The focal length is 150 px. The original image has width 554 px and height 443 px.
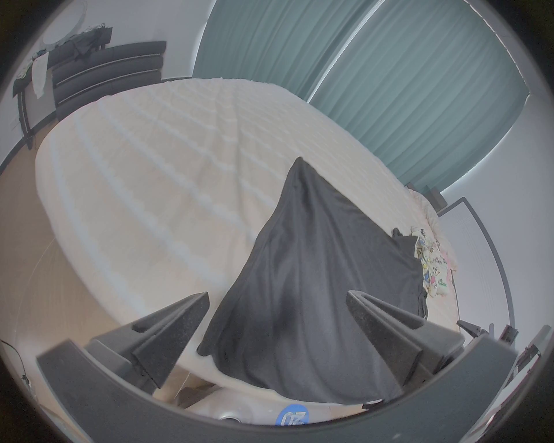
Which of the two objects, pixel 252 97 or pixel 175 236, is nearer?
pixel 175 236

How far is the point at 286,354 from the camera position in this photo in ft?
0.458

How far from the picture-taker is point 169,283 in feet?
0.435

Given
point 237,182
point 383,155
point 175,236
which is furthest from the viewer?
point 383,155

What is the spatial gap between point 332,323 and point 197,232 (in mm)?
222

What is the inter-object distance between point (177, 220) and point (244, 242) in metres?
0.092

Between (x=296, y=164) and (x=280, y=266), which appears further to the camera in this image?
(x=296, y=164)

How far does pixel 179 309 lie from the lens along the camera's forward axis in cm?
6.4

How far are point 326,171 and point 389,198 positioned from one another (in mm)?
460

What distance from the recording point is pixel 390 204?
57.5 centimetres

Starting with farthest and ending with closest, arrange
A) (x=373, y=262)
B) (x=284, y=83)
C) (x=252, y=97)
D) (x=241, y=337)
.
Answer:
1. (x=284, y=83)
2. (x=252, y=97)
3. (x=373, y=262)
4. (x=241, y=337)

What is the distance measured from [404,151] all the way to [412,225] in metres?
1.097

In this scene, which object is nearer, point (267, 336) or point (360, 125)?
point (267, 336)

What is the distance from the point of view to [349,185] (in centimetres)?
44.9

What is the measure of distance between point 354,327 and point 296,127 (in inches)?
24.57

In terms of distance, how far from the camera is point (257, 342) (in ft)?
0.447

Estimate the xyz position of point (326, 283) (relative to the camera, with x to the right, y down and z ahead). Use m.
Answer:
(0.077, 0.094, 0.213)

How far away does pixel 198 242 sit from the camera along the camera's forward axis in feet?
0.556

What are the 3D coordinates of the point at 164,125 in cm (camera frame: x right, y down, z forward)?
(-23.8, -20.7, 24.0)

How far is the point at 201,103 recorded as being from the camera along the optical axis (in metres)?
0.340

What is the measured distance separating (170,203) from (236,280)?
133mm

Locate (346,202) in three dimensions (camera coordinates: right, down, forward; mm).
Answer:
(183, -48, 364)

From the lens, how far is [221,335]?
0.418ft
